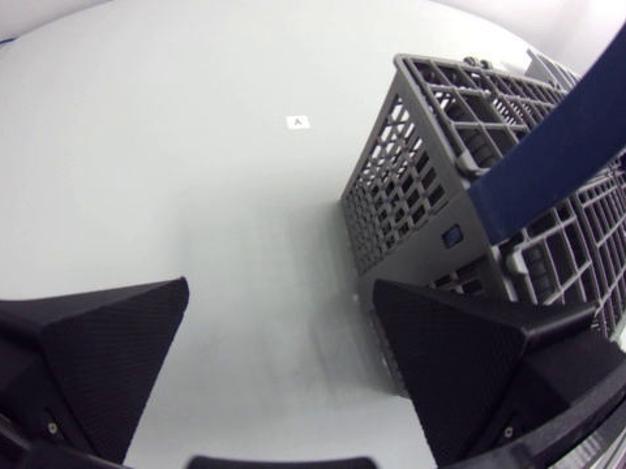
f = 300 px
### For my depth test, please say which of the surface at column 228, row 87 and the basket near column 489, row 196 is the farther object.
the surface at column 228, row 87

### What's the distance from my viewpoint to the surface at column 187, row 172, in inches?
7.7 inches

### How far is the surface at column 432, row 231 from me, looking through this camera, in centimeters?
9.2 centimeters

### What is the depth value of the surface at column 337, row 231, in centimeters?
19.9 centimeters

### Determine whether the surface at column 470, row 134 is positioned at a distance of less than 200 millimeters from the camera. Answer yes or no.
yes

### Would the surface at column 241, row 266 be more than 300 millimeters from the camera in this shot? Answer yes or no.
no

